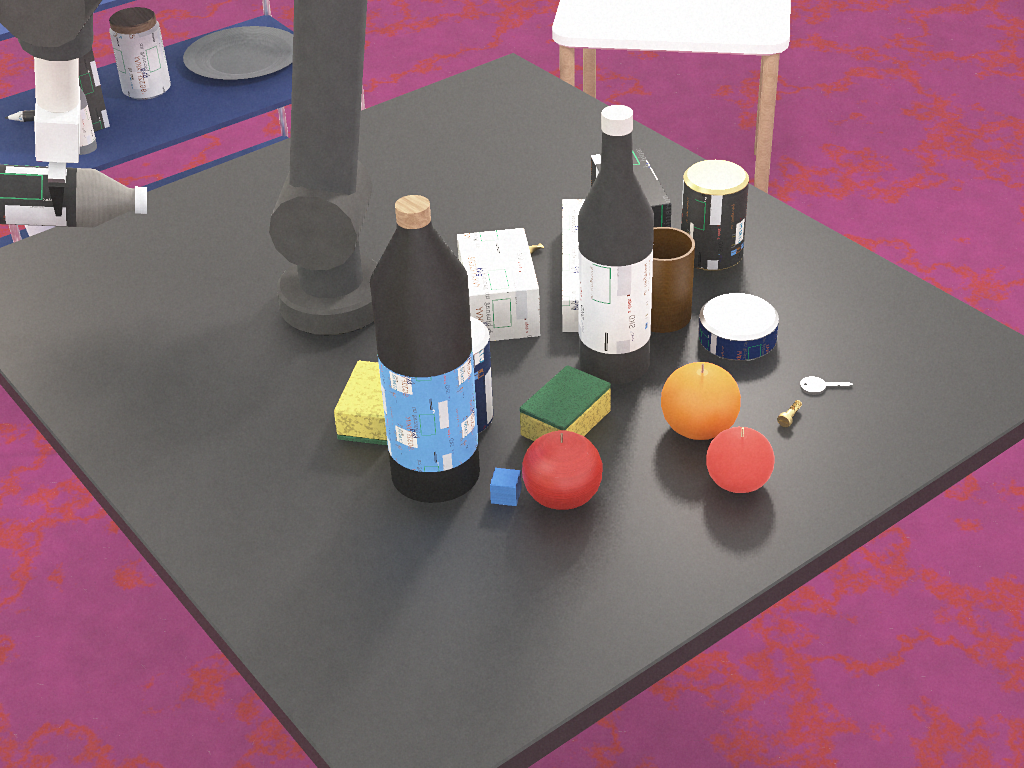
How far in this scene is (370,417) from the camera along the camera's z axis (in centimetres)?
149.6

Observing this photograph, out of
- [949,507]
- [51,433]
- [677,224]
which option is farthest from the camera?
[949,507]

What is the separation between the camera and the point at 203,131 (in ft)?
7.945

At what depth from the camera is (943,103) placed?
11.345 ft

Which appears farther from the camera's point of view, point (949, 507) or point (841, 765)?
point (949, 507)

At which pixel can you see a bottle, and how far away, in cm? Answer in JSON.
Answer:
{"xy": [79, 197], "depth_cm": 162.7}

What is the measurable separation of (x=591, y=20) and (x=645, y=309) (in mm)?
1406

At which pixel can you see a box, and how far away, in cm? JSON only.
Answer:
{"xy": [501, 282], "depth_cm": 162.2}

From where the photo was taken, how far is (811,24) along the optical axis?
3802 mm

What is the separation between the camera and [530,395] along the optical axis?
1.572 metres

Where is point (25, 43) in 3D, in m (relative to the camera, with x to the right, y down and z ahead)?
(-0.483, -0.338, 1.484)

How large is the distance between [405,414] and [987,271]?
6.138 feet

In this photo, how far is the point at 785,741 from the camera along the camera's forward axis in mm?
2063

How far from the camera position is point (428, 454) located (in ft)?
4.622

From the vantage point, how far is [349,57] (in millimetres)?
1485

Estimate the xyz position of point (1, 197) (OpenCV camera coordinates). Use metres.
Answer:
(-0.549, -0.201, 1.608)

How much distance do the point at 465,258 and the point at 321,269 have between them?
0.161 meters

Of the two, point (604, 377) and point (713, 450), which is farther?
point (604, 377)

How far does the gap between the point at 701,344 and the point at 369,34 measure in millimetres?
2437
